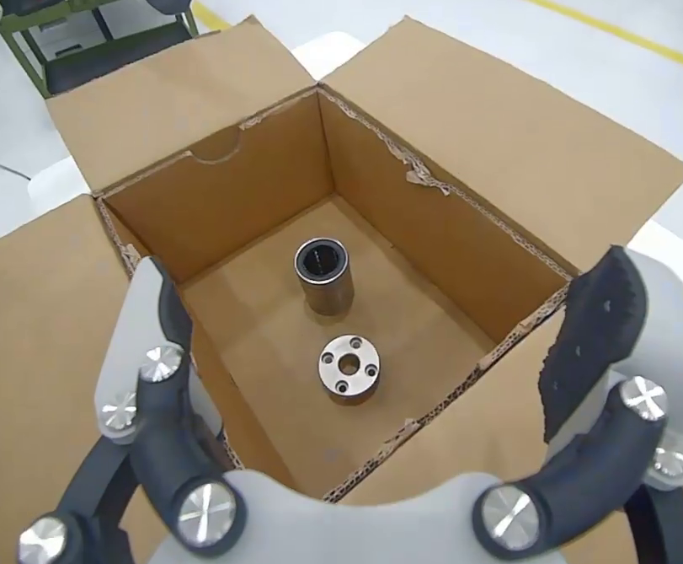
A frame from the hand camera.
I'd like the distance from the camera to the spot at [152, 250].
41 cm.

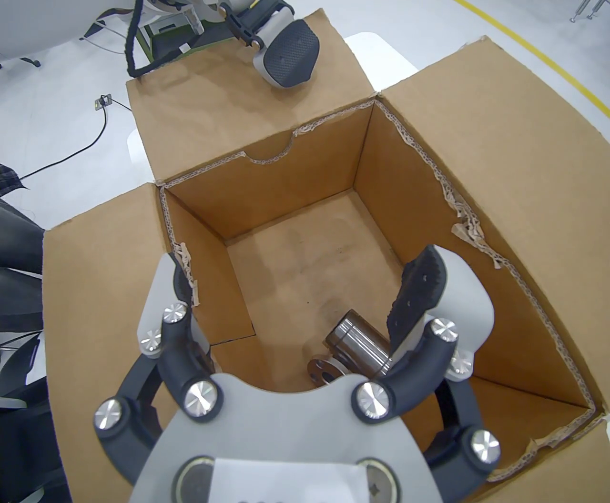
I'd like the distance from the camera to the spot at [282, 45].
18 cm.

